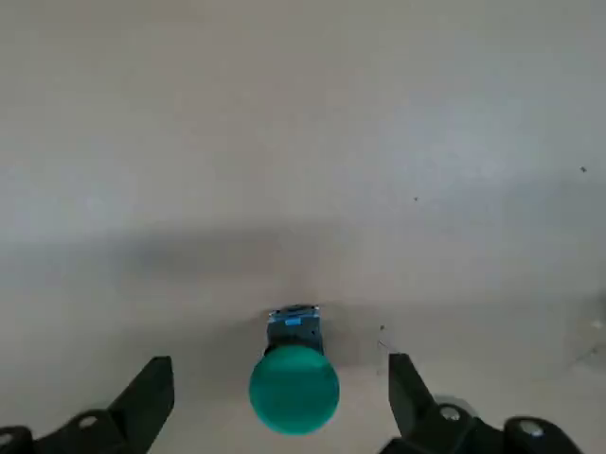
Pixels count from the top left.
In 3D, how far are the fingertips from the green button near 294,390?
1.4 cm.
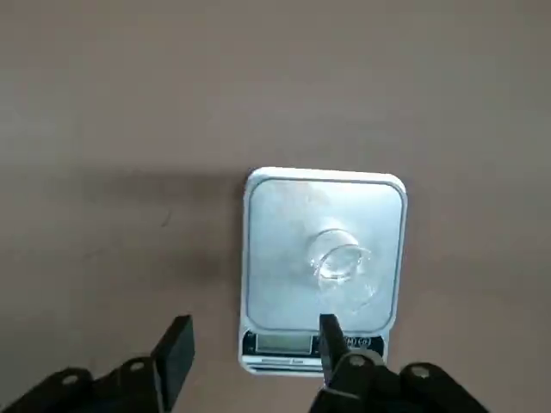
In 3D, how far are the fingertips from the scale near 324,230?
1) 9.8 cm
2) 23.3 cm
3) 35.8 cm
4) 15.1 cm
4
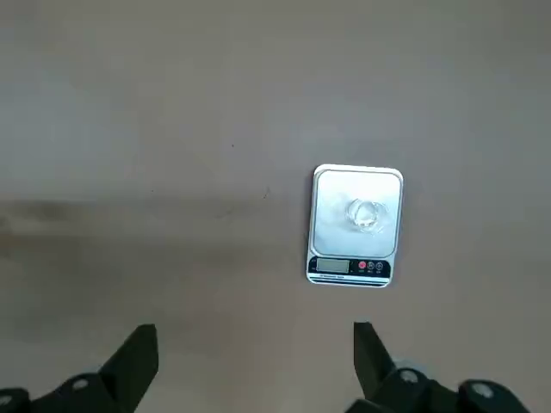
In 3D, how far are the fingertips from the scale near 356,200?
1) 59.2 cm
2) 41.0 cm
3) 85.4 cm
2
